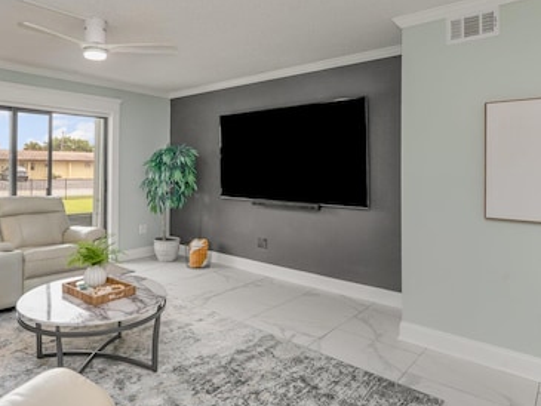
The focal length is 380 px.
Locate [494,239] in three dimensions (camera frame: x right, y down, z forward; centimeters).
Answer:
(150, 22, 301)

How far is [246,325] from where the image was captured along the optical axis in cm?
342

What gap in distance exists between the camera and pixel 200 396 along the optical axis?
234cm

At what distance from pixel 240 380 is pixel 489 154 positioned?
228cm

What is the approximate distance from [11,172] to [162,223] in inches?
93.8

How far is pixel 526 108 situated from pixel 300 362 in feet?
7.49

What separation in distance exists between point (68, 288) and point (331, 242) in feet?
9.37

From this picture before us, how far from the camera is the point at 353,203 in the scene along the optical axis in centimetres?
422

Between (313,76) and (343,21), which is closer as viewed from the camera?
(343,21)

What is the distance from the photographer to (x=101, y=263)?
2.59 meters

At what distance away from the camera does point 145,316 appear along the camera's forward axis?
2.34m

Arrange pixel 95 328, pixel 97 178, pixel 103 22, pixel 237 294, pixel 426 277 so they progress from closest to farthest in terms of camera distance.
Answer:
pixel 95 328, pixel 103 22, pixel 426 277, pixel 237 294, pixel 97 178

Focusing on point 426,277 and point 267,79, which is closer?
point 426,277

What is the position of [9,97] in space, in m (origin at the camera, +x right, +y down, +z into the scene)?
(-3.04, -1.23, 3.83)

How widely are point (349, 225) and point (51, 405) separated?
3.60m

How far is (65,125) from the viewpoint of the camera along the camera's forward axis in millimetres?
4614

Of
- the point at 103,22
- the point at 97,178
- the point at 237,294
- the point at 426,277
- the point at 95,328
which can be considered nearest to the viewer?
the point at 95,328

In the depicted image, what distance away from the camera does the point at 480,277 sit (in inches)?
121

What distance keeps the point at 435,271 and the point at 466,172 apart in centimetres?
79

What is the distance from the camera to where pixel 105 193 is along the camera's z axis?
202 inches

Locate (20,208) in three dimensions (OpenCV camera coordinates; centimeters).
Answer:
(-275, 7, 374)

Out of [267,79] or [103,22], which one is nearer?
[103,22]

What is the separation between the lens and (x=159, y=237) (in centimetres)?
572
